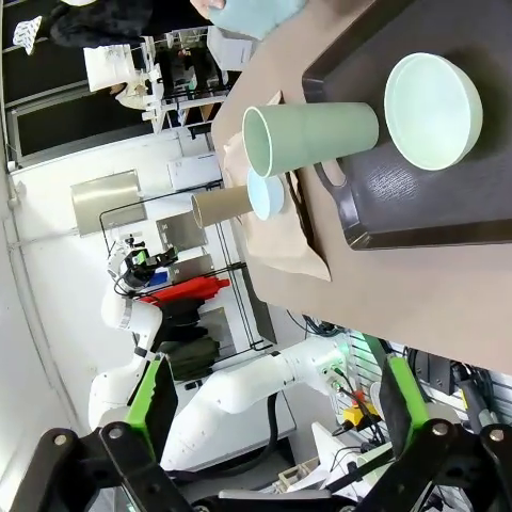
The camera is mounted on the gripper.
What's the real length of the pale green cup at x=315, y=138, longest dimension?
0.18 m
How wide is the pale green cup at x=315, y=138 from the gripper's point of view?
0.07 m
